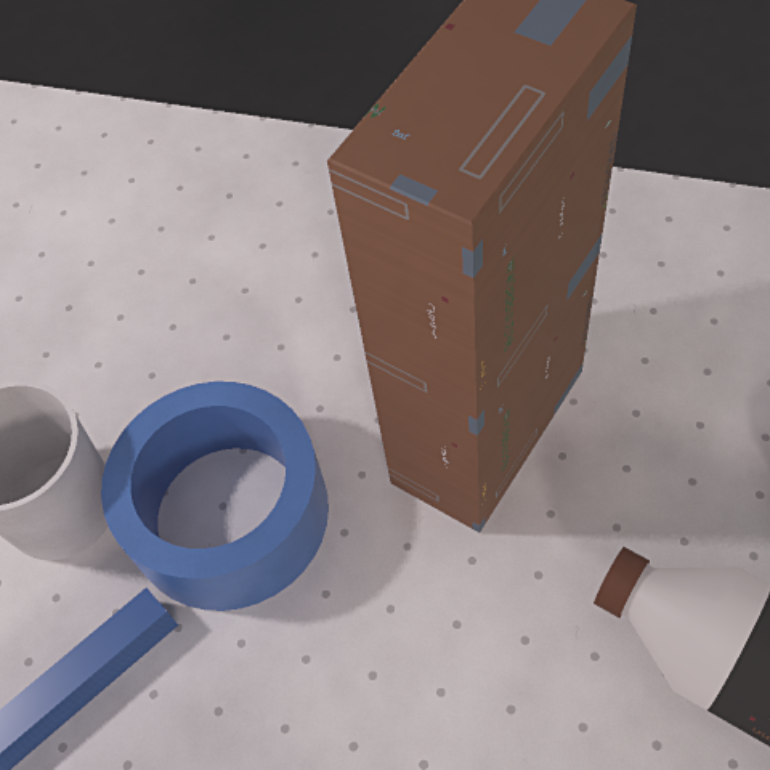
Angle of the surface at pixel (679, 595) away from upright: 59°
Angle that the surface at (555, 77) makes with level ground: 0°
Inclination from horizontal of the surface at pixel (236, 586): 90°
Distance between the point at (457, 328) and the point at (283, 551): 17.3 cm
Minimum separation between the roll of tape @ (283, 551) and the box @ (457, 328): 3.3 cm
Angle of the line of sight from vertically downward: 30°
